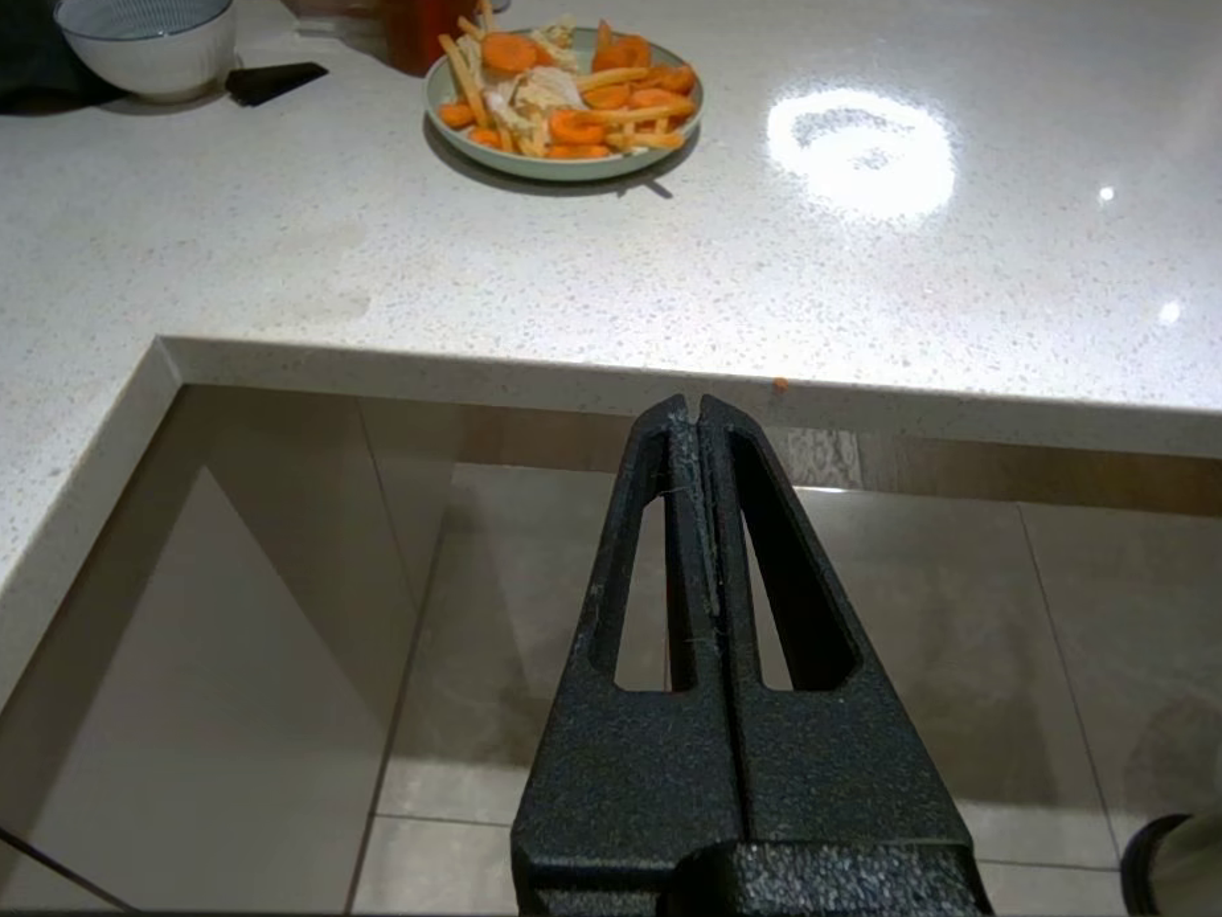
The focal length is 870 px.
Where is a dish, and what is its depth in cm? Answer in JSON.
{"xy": [557, 126], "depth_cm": 58.0}
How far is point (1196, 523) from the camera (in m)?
1.511
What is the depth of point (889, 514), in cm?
149.9
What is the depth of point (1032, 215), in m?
0.583
